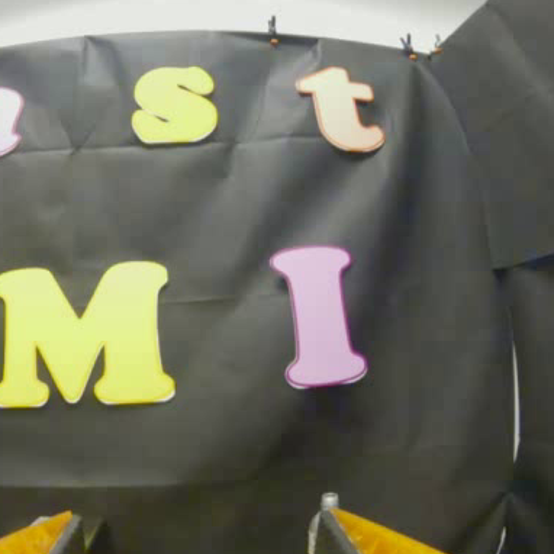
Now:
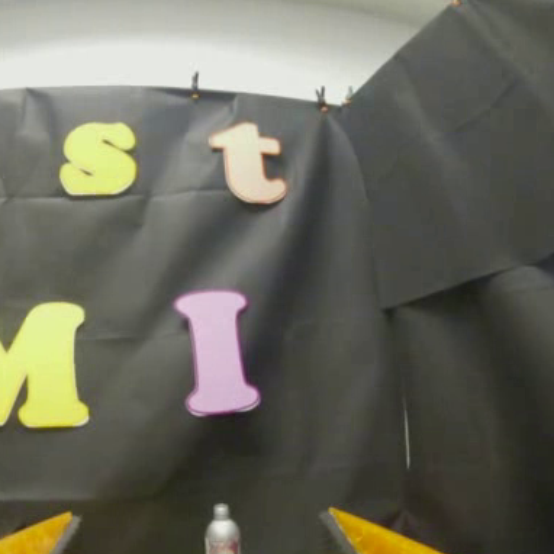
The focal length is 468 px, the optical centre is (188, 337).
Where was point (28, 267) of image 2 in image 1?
[101, 224]
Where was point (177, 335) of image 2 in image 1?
[274, 296]
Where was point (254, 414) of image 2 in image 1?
[360, 385]
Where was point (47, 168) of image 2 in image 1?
[116, 117]
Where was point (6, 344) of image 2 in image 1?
[79, 310]
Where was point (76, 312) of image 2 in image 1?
[157, 272]
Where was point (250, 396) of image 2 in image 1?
[356, 366]
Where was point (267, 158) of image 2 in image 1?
[360, 104]
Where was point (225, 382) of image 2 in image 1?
[328, 349]
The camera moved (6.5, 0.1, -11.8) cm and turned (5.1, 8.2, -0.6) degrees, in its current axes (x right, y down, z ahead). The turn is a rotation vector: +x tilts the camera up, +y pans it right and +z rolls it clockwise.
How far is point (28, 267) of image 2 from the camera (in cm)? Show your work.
Same point in image 1: (101, 224)
Lens distortion: too large to triangulate
Estimated depth ≈ 103.2 cm
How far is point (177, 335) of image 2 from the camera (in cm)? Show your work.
Same point in image 1: (274, 296)
Lens distortion: too large to triangulate
Estimated depth ≈ 106.4 cm
